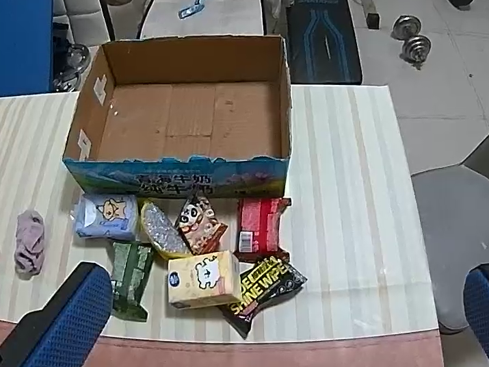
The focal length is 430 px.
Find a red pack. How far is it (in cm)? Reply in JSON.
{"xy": [260, 225], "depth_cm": 60.8}
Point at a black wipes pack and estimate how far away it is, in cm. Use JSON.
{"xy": [267, 287], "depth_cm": 55.6}
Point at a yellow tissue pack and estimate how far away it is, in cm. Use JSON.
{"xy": [204, 280], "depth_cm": 52.7}
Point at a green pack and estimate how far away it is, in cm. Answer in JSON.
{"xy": [130, 278], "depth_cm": 53.8}
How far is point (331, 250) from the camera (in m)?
0.622
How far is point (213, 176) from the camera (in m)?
0.612
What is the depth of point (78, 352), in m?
0.091
